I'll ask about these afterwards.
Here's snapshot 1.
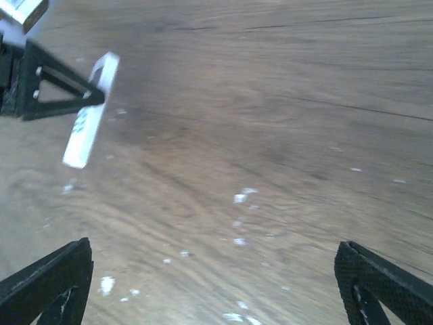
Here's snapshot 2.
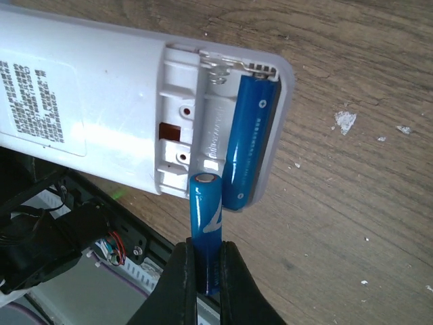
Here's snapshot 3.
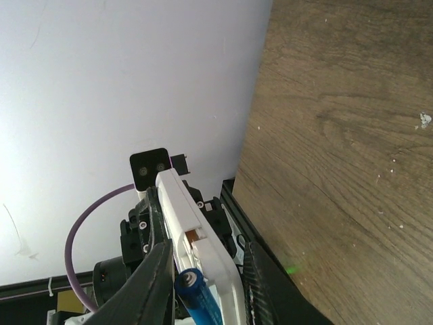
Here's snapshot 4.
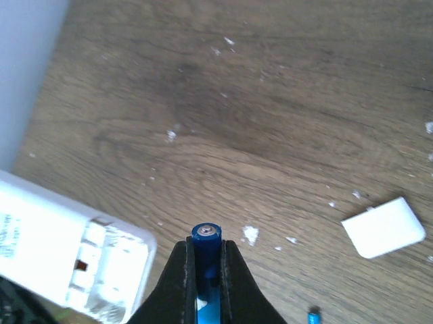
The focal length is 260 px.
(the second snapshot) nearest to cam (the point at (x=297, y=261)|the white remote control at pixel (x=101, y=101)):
The white remote control at pixel (x=101, y=101).
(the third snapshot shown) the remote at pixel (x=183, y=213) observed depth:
0.132 metres.
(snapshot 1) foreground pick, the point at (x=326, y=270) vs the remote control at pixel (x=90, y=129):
The point at (x=326, y=270).
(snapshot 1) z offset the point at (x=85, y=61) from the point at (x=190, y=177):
0.172 metres.
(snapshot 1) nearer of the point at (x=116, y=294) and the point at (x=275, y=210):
The point at (x=275, y=210).
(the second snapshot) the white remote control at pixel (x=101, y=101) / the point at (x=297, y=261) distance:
0.277 metres.
